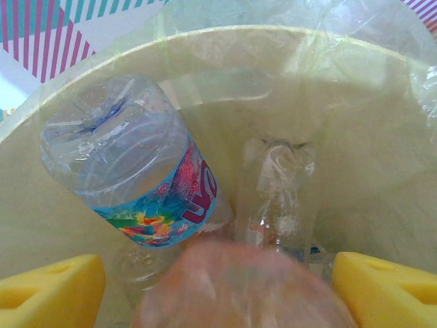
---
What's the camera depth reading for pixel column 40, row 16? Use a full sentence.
Pixel column 40, row 16 sits 249mm from the camera.
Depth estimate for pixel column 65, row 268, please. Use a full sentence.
Pixel column 65, row 268 lies at roughly 79mm from the camera.
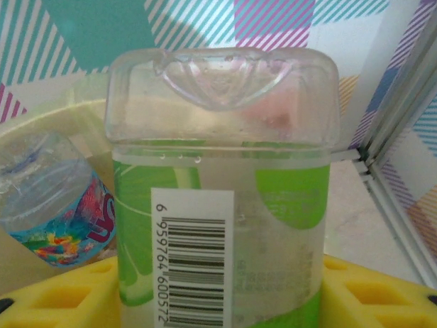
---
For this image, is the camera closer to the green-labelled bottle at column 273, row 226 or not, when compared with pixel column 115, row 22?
Yes.
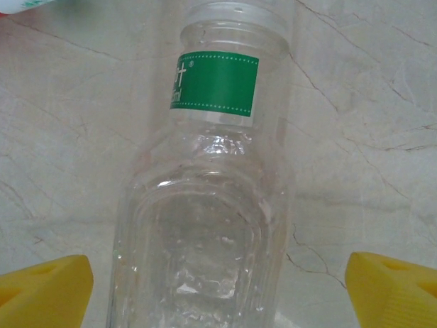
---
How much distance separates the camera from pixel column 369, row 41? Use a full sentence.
Pixel column 369, row 41 lies at roughly 123mm from the camera.
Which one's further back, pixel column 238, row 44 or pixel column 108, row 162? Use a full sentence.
When pixel column 238, row 44 and pixel column 108, row 162 are compared by camera distance, the farther is pixel column 108, row 162.
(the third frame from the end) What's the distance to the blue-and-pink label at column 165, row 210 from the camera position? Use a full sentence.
The camera is separated from the blue-and-pink label at column 165, row 210 by 145mm.
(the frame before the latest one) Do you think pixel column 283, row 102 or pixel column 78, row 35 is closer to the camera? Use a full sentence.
Checking pixel column 283, row 102 against pixel column 78, row 35, the one with less depth is pixel column 283, row 102.
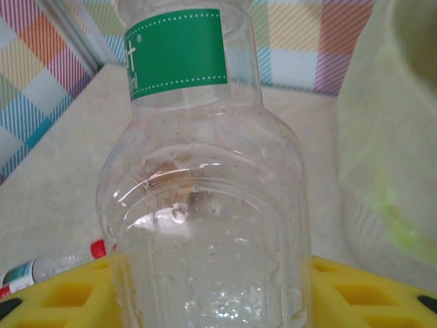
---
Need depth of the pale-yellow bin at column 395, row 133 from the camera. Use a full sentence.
In camera coordinates, the pale-yellow bin at column 395, row 133 has a depth of 160mm.
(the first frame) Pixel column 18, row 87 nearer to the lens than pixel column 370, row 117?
No.
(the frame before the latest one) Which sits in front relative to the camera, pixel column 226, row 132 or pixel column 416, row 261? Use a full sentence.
Depth-wise, of pixel column 226, row 132 and pixel column 416, row 261, the nearer is pixel column 226, row 132.
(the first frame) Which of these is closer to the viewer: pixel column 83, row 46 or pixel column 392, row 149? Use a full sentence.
Measured from the camera, the closer of pixel column 83, row 46 and pixel column 392, row 149 is pixel column 392, row 149.
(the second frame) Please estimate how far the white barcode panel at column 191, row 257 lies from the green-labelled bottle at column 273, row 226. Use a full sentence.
The distance of the white barcode panel at column 191, row 257 from the green-labelled bottle at column 273, row 226 is about 18mm.
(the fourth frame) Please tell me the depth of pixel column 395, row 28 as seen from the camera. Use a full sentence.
As far as I can tell, pixel column 395, row 28 is 172mm from the camera.
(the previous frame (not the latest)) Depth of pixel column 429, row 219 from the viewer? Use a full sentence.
Seen from the camera, pixel column 429, row 219 lies at a depth of 126mm.
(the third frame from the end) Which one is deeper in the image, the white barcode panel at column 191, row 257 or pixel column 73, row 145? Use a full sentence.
As for pixel column 73, row 145 and the white barcode panel at column 191, row 257, the farther away is pixel column 73, row 145.
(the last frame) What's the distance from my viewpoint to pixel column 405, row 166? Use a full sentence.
Seen from the camera, pixel column 405, row 166 lies at a depth of 164mm.
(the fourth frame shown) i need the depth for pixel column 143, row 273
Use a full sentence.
The depth of pixel column 143, row 273 is 63mm.
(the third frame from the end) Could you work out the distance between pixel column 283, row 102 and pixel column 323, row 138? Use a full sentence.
Pixel column 283, row 102 and pixel column 323, row 138 sit about 12mm from each other.
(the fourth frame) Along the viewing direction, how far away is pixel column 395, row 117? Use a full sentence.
Looking through the camera, pixel column 395, row 117 is about 155mm away.
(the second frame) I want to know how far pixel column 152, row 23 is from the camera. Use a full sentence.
Pixel column 152, row 23 has a depth from the camera of 277mm.
